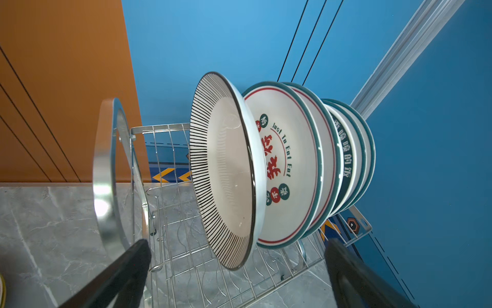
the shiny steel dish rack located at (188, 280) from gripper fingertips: 43.3 centimetres.
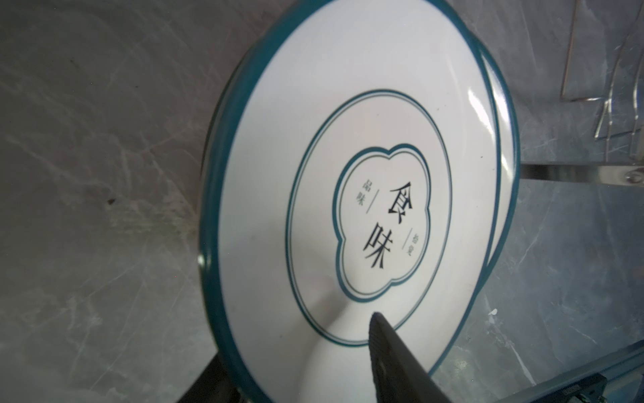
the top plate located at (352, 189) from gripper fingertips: 5.7 centimetres.
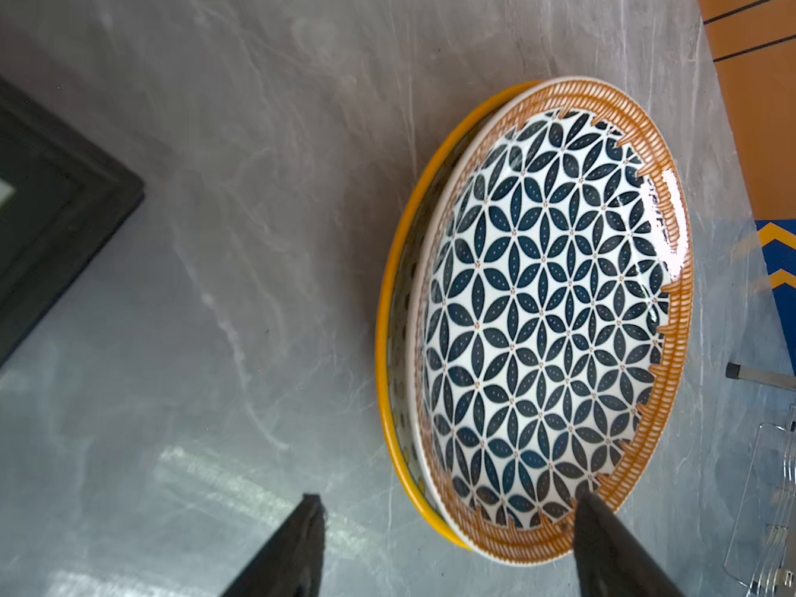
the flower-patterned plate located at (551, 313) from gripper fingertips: 13.8 centimetres.
